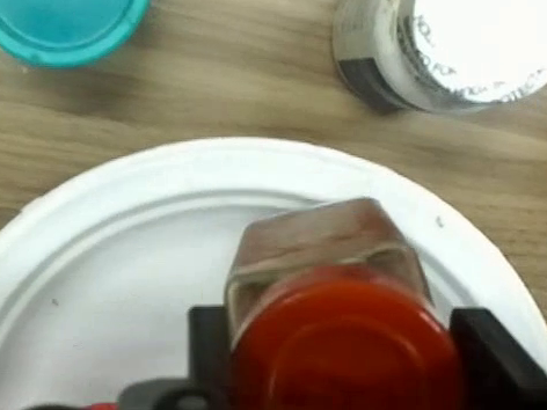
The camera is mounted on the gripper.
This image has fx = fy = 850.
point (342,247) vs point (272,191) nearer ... point (342,247)
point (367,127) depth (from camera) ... 29.0 centimetres
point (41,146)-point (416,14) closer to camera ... point (416,14)
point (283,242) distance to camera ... 19.8 centimetres
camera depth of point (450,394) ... 15.5 centimetres
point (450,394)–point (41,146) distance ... 17.3 centimetres
